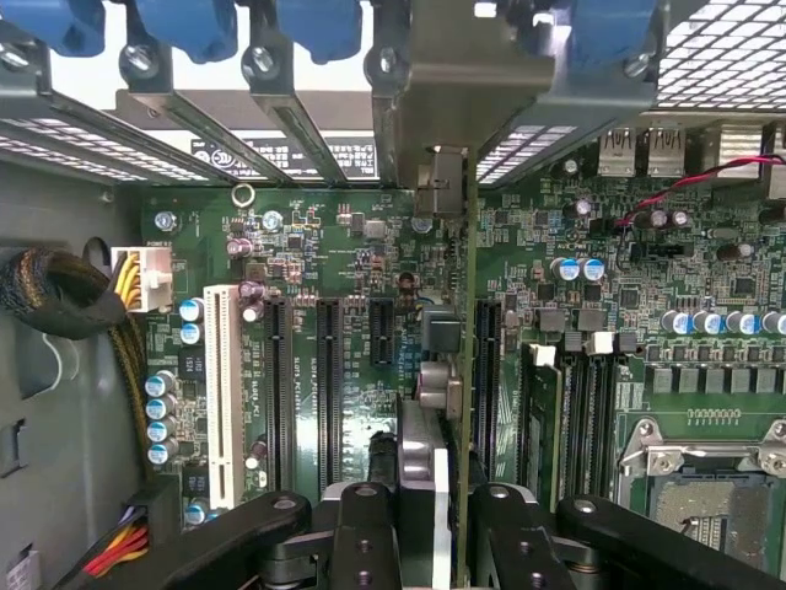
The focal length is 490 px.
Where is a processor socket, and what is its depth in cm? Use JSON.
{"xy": [712, 466], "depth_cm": 19.7}
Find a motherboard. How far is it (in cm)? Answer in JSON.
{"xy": [332, 247], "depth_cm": 18.9}
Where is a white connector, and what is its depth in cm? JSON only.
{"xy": [145, 277], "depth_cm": 16.8}
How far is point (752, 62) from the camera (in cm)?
11.1
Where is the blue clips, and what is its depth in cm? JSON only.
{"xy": [198, 26], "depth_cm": 6.8}
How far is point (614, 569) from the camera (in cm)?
8.9
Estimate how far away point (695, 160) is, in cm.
17.0
